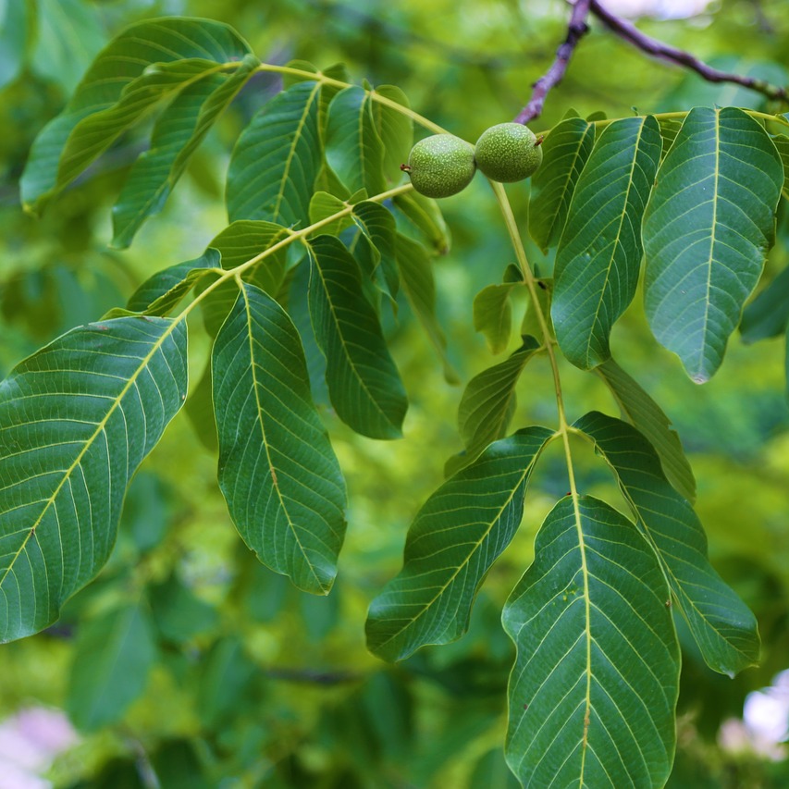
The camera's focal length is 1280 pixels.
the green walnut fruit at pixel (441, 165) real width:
2.9 centimeters
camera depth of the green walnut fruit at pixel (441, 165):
58.9 centimeters
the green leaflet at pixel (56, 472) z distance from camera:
53.7 centimeters
